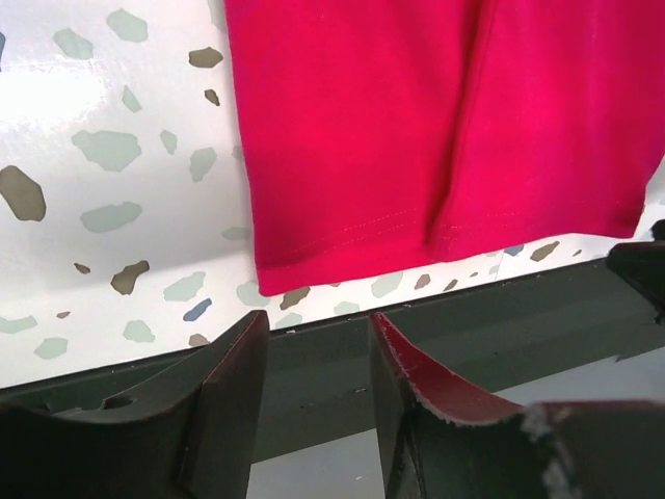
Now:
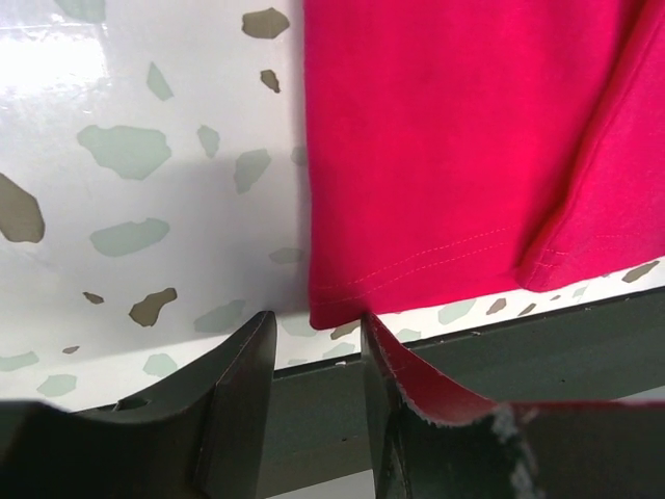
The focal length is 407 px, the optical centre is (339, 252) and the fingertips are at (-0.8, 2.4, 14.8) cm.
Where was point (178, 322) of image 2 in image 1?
[150, 292]
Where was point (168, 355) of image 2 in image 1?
[144, 321]
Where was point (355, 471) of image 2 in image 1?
[318, 442]
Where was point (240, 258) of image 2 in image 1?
[198, 235]
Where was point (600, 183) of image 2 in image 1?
[474, 170]
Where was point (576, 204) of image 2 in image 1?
[458, 187]
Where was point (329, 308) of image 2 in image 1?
[275, 279]
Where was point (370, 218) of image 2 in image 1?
[298, 201]
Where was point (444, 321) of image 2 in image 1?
[377, 295]
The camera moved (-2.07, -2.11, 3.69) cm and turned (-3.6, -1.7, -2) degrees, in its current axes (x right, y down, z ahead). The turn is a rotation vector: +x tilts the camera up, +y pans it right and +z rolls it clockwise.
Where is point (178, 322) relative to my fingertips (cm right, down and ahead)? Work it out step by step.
In image 1: (150, 292)
Lens distortion: small
With the camera's turn undone = (150, 292) rotated by (3.6, 1.7, 2) degrees = (164, 260)
Parallax in y = 260 - 322 = -62 px
Pixels from centre = 260 - 252 = 8 px
Depth = (focal length * move down - pixels from centre * move ahead) / parallax = (407 * (-2.11) - 8 * 3.69) / (-62) = (-858.77 - 29.52) / (-62) = -888.29 / (-62) = 14.3 cm
Right of the camera = (x - centre x) * depth / focal length = (178 - 339) * 14.3 / 407 = -5.7 cm
Down from the camera = (y - centre y) * depth / focal length = (322 - 252) * 14.3 / 407 = 2.5 cm
Offset = (right, down, depth) - fingertips = (-5.7, 2.5, 14.3) - (-0.8, 2.4, 14.8) = (-4.9, 0.1, -0.5) cm
If I closed now, would that point be between the fingertips? maybe
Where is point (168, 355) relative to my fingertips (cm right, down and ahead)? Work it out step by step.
In image 1: (144, 321)
Lens distortion: small
With the camera's turn undone = (144, 321) rotated by (3.6, 1.7, 2) degrees = (158, 288)
Parallax in y = 288 - 355 = -67 px
Pixels from centre = 288 - 252 = 36 px
Depth = (focal length * move down - pixels from centre * move ahead) / parallax = (407 * (-2.11) - 36 * 3.69) / (-67) = (-858.77 - 132.84) / (-67) = -991.61 / (-67) = 14.8 cm
Right of the camera = (x - centre x) * depth / focal length = (168 - 339) * 14.8 / 407 = -6.2 cm
Down from the camera = (y - centre y) * depth / focal length = (355 - 252) * 14.8 / 407 = 3.7 cm
Offset = (right, down, depth) - fingertips = (-6.2, 3.7, 14.8) - (-0.8, 2.4, 14.8) = (-5.4, 1.3, 0.0) cm
If I closed now, would that point be between the fingertips? no
